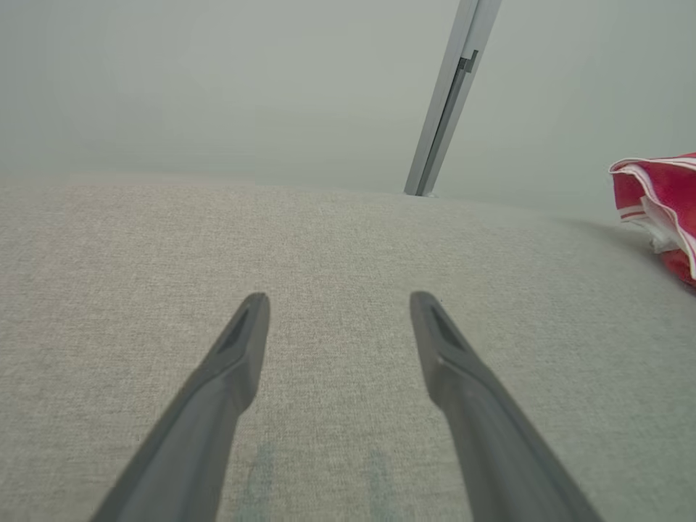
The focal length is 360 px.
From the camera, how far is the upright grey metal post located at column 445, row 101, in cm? Approximately 63 cm.
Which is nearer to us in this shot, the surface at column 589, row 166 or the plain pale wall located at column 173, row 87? That's the plain pale wall located at column 173, row 87.
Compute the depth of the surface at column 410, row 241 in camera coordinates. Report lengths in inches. Roughly 12 in.
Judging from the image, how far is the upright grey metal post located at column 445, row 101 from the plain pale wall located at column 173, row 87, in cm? About 45 cm.
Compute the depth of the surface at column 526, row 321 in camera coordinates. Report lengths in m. Somewhere near 0.25 m.
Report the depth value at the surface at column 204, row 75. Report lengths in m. Close to 0.53 m.
